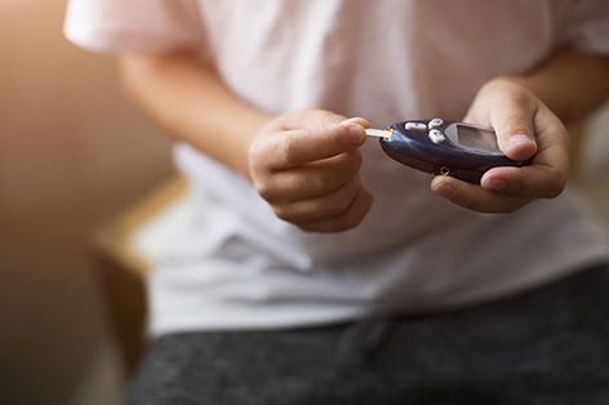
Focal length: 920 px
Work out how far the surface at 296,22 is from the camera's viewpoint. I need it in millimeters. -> The camera is 704 mm from the surface at 296,22.
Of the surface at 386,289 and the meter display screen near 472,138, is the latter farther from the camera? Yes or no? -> no
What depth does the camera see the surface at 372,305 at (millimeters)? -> That's 818 mm.
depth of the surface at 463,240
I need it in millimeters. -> Looks like 808 mm.
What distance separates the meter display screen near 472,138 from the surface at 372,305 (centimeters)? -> Close to 27.3 cm.
